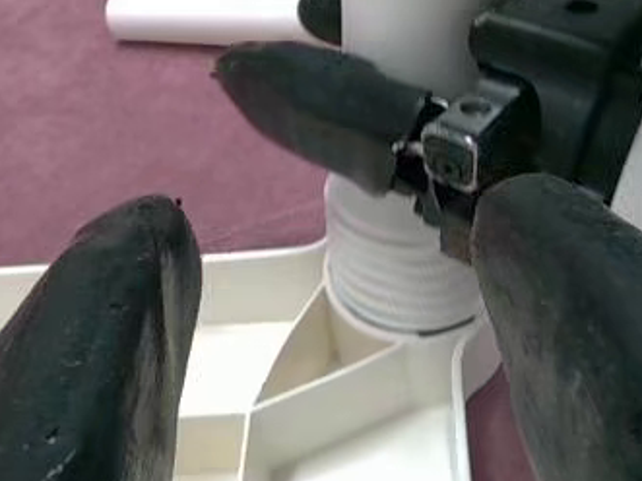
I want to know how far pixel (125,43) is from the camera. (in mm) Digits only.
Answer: 406
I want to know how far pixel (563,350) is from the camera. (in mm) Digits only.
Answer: 76
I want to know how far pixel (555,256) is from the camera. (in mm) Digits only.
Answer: 82
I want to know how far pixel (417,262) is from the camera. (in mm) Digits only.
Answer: 203
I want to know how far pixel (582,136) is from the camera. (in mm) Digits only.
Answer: 146
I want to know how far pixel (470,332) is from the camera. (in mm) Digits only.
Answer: 215
